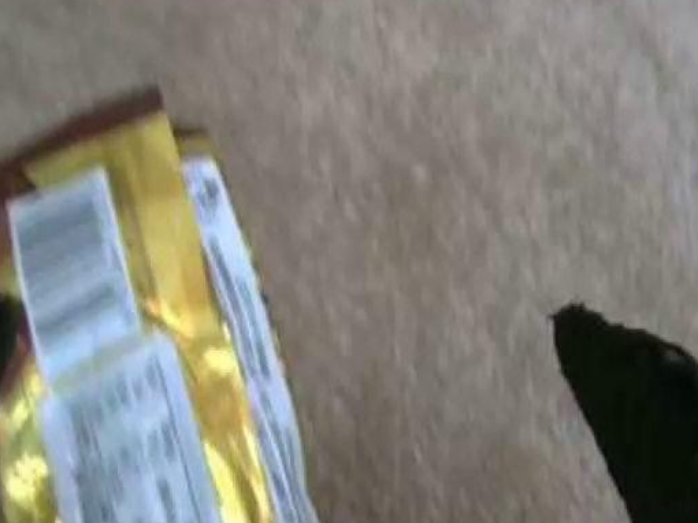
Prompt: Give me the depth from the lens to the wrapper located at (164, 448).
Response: 5.8 in

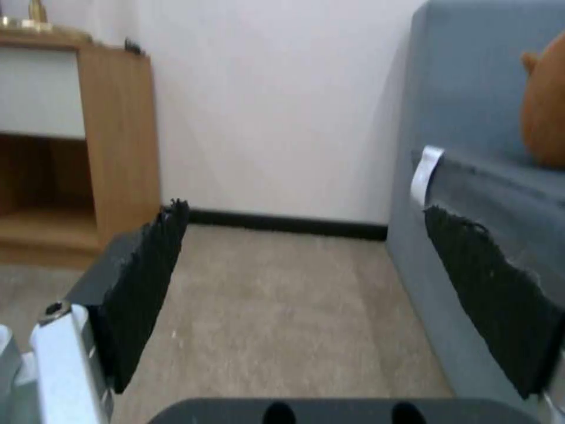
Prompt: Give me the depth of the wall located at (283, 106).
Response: 37.3 in

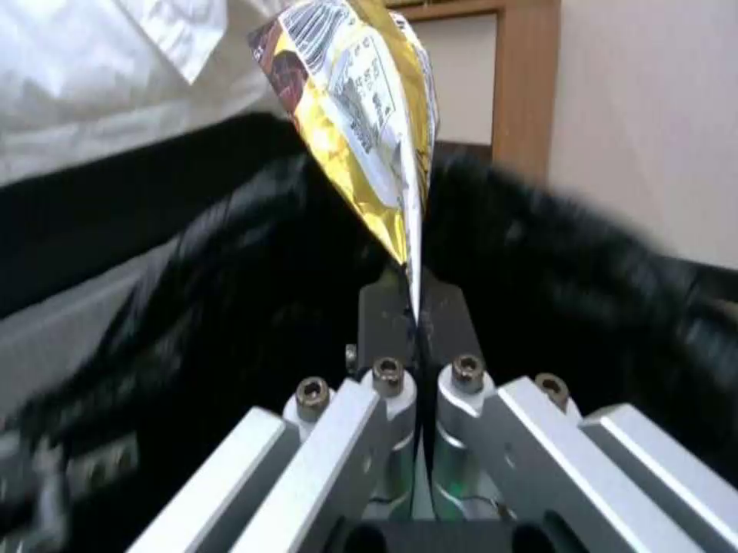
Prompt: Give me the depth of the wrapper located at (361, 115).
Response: 5.3 in

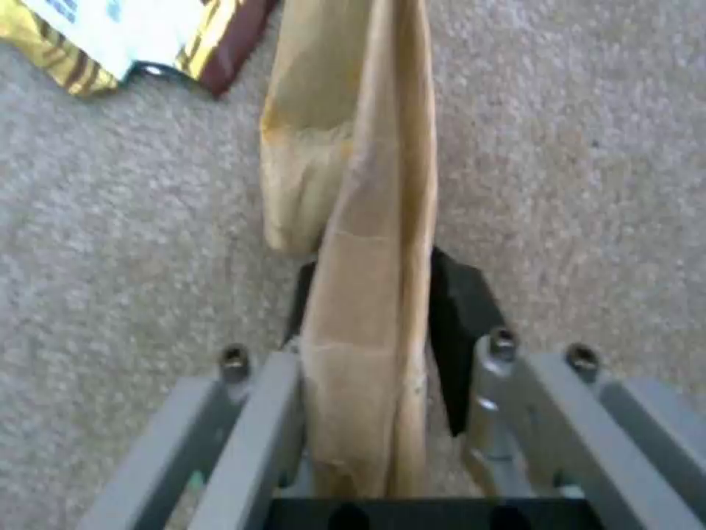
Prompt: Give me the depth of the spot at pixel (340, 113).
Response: 4.9 in

